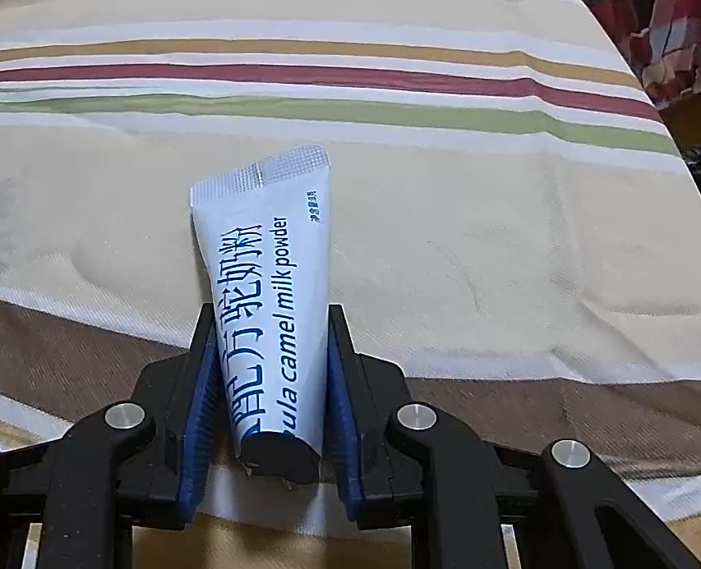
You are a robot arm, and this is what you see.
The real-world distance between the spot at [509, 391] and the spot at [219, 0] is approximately 22.7 cm.
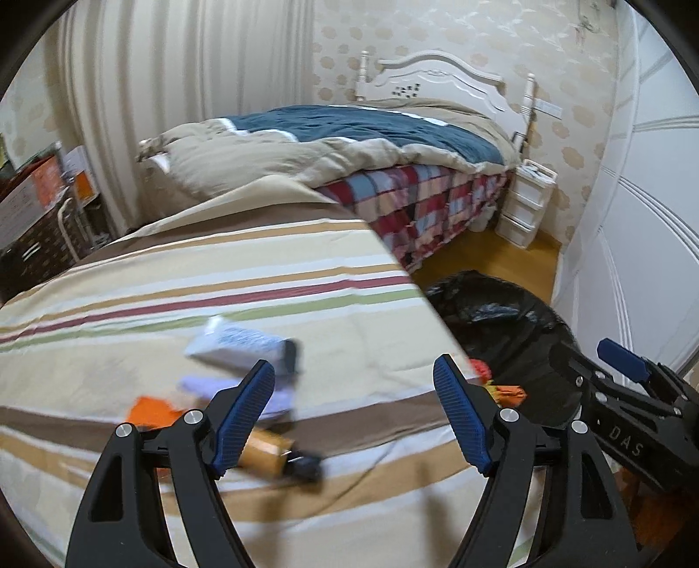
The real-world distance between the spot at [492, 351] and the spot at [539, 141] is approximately 192.2 cm.
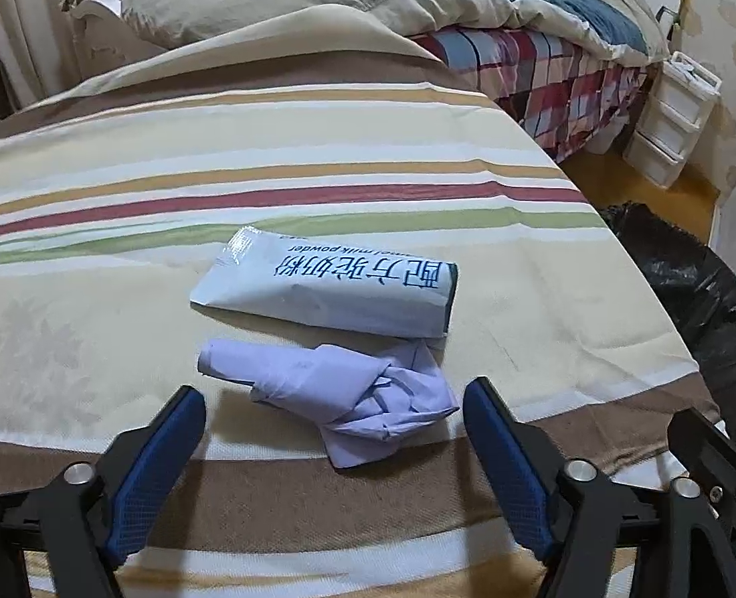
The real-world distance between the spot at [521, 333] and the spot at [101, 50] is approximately 135.8 cm.
